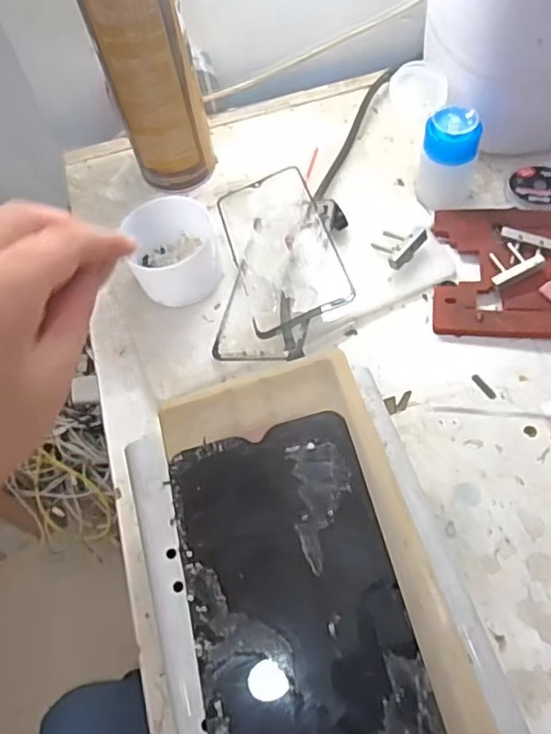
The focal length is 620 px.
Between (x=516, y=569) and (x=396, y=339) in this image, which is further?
(x=396, y=339)

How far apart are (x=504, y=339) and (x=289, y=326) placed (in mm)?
150

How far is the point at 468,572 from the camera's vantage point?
35.7 cm

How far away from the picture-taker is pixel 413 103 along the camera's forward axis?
495mm

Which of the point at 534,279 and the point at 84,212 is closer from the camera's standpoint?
the point at 534,279

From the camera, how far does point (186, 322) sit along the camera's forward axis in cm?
44.6

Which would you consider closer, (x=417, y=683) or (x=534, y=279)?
(x=417, y=683)

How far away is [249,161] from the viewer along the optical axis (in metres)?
0.521

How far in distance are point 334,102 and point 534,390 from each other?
1.043ft

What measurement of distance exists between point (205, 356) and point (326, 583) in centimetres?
23.9

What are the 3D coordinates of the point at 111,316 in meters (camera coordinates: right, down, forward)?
(-0.121, -0.038, 0.458)

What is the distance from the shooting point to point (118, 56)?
408 mm

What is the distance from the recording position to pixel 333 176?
19.34 inches

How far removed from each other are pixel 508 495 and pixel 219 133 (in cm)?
38.1

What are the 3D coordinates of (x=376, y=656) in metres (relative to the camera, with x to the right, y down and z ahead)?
(0.033, 0.092, 0.204)

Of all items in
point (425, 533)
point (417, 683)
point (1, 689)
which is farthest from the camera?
point (1, 689)

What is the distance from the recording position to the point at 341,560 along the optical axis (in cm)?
21.9

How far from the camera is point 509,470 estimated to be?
0.382 metres

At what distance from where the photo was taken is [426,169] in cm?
45.6

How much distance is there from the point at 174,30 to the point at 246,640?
375 millimetres

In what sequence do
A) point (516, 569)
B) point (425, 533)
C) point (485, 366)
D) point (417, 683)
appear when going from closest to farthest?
1. point (417, 683)
2. point (425, 533)
3. point (516, 569)
4. point (485, 366)

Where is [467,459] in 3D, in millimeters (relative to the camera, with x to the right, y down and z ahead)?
(121, 57, 389)

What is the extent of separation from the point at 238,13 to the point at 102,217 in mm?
213
